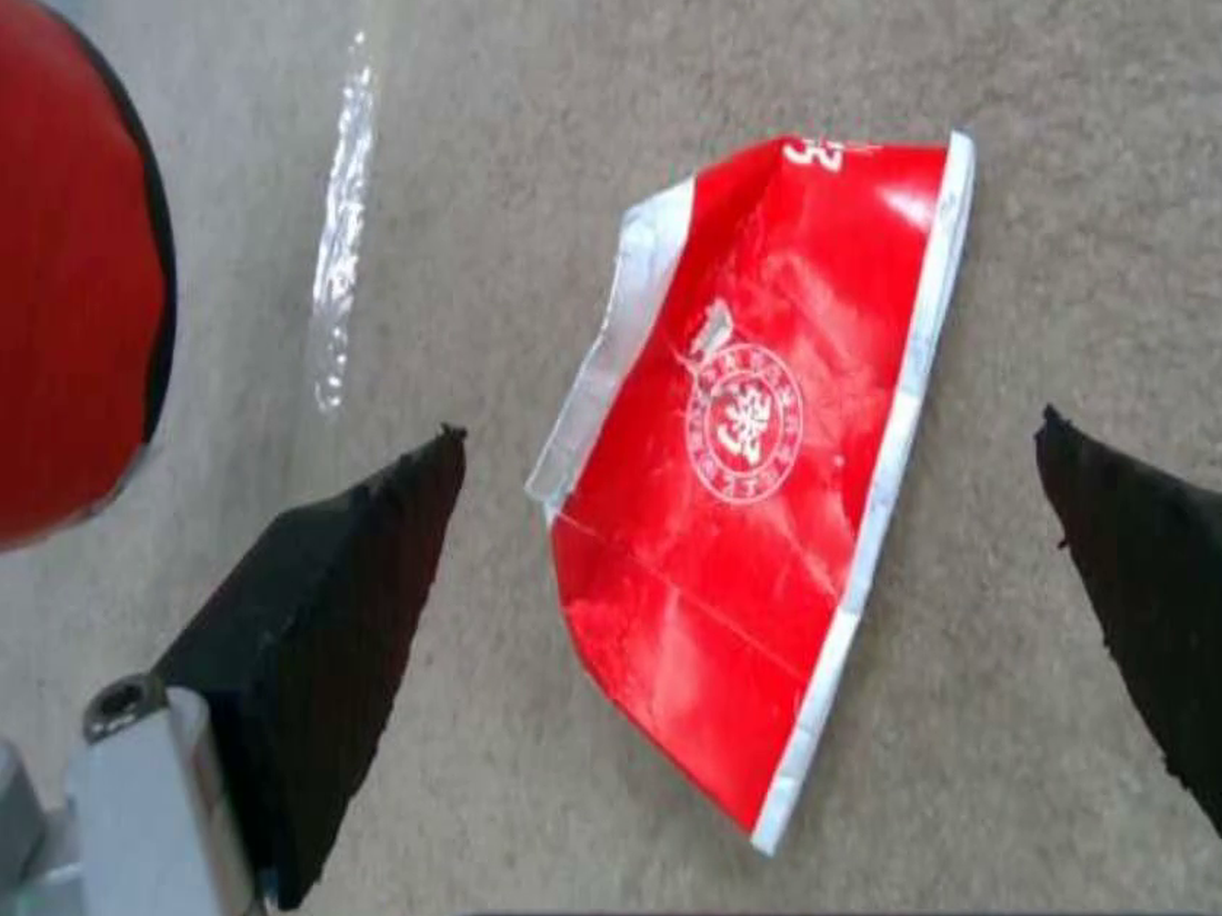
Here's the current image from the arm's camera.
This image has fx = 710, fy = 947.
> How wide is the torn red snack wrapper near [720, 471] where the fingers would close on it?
9cm
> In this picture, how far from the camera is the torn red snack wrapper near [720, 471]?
21cm
